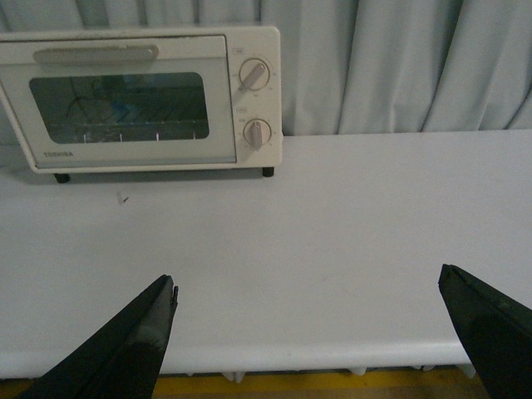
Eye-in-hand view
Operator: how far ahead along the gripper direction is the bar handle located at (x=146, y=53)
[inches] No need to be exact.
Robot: 16in
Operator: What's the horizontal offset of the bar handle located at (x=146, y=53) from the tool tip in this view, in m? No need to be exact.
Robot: Left 0.17m
